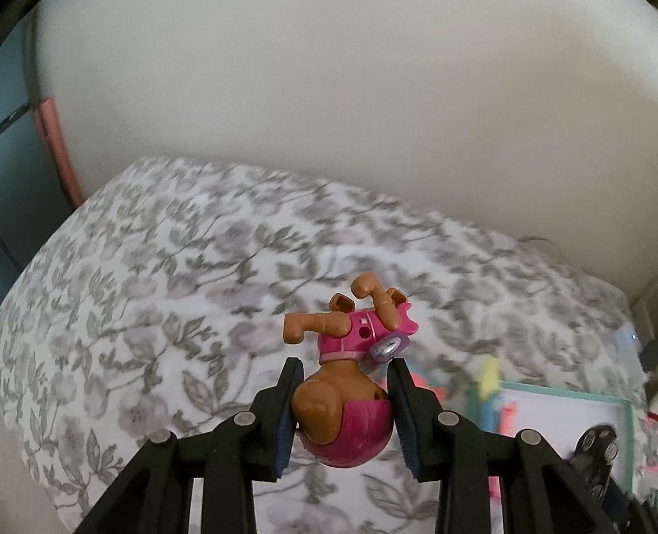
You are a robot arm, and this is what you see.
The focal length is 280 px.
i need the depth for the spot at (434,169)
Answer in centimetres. about 45.0 centimetres
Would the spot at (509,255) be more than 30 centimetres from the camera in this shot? yes
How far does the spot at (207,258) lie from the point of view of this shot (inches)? about 15.1 inches
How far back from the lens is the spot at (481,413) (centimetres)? about 20.6 centimetres
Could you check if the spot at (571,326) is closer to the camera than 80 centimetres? yes
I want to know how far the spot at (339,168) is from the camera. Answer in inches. about 20.4 inches
